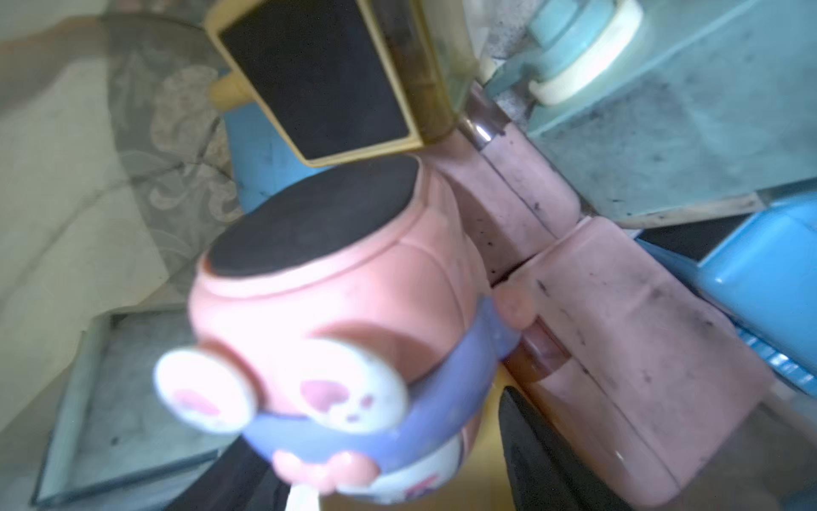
Within 50 millimetres, is the end effector aimed at the yellow sharpener at pixel (318, 83)? (yes/no)
Answer: No.
Determine whether the round pink sharpener at pixel (344, 309) is positioned to the right of the gripper in the frame. (yes/no)
Answer: No.
How far to go forward till I'm level with the yellow sharpener at pixel (318, 83)?
Answer: 24 millimetres.
